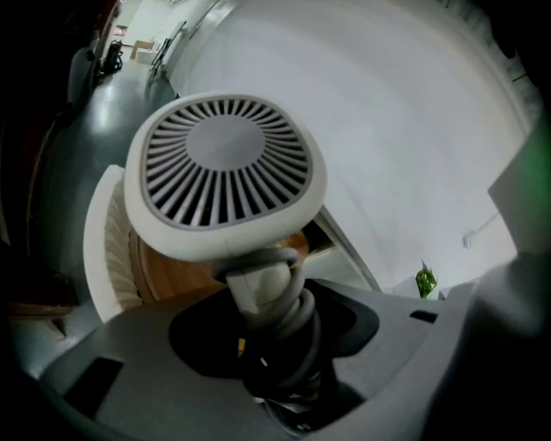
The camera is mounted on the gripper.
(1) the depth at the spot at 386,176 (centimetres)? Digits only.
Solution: 52.5
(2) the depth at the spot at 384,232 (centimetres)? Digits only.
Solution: 58.9
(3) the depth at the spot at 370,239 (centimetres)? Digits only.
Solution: 63.0
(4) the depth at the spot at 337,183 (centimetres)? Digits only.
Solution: 66.2
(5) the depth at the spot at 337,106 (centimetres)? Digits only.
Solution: 54.3
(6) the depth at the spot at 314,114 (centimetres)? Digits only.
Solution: 61.9
